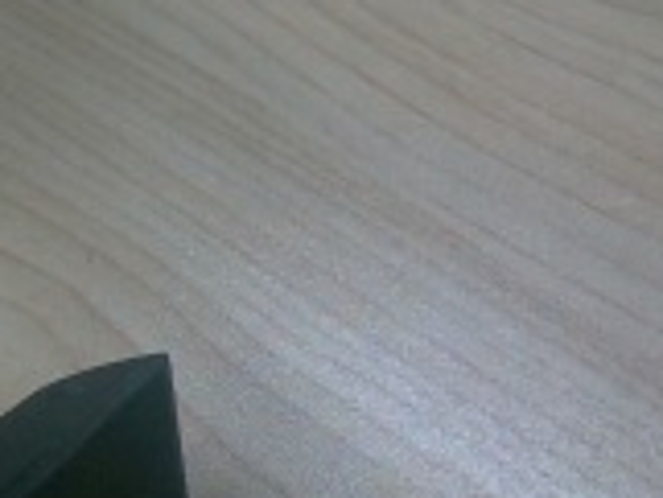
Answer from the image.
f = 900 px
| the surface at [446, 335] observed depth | 12.9 centimetres. |
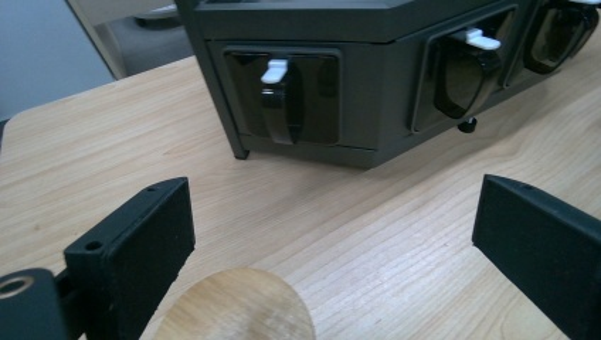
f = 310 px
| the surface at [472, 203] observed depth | 25.8 centimetres. |
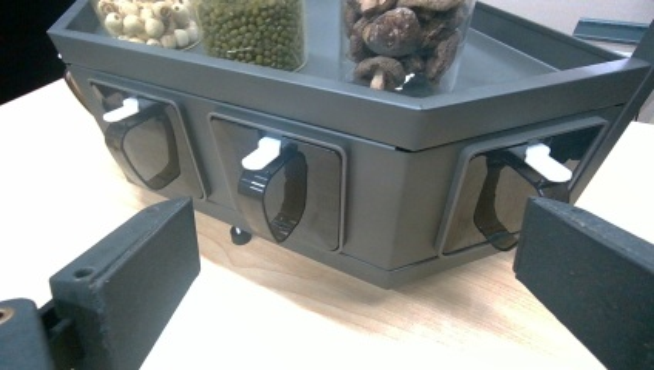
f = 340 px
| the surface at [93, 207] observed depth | 29.9 centimetres. |
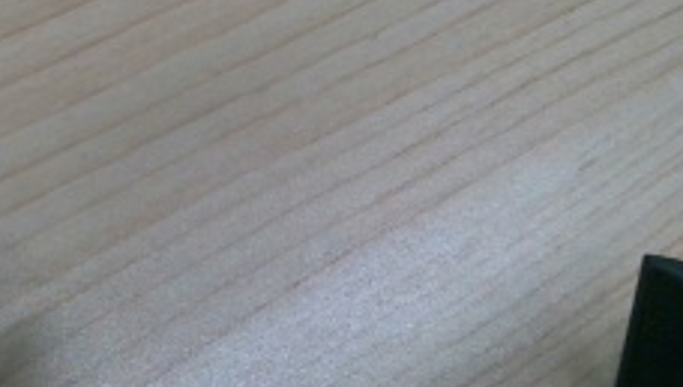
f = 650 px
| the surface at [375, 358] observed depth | 13.5 centimetres. |
